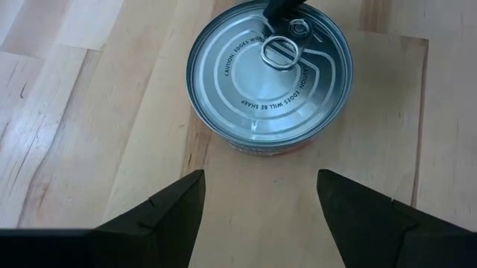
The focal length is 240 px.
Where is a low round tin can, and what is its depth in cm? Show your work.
Pixel: (270, 74)
Opposite edges: (212, 129), (326, 16)
Size in the image = sqrt((326 - 212)**2 + (129 - 16)**2) = 161 px
Real size ~ 8.3 cm
Depth = focal length * real size / size in the image = 240 * 8.3 / 161 = 12.4 cm
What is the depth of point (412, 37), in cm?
15.5
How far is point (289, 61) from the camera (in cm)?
12.0
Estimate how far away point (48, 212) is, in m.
0.151
